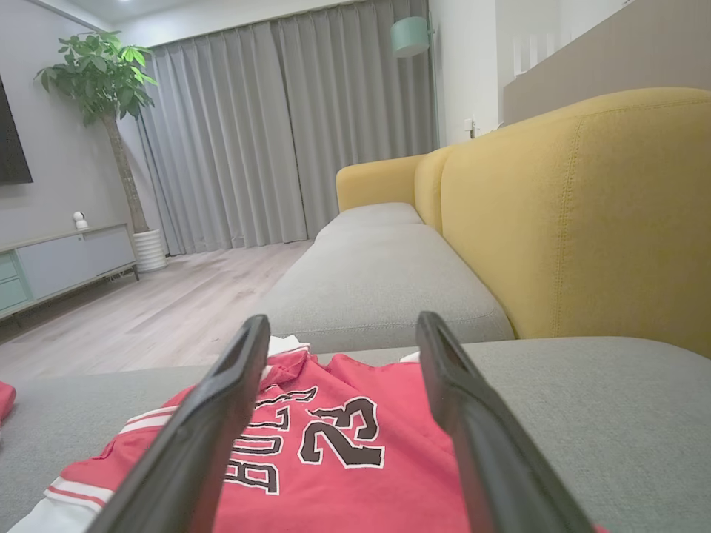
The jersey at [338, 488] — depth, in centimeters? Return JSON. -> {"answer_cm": 25.6}
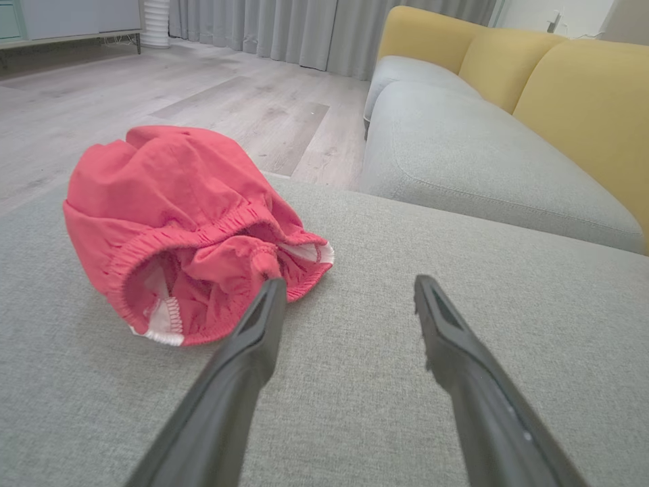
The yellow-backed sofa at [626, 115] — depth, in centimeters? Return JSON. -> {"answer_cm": 78.8}
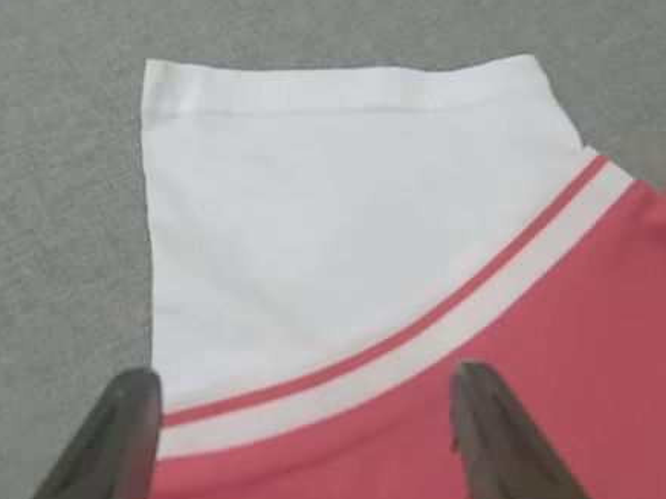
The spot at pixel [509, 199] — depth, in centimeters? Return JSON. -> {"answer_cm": 24.3}
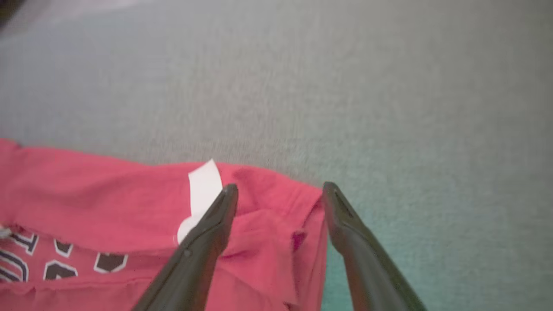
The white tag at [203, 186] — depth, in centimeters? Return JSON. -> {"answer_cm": 15.9}
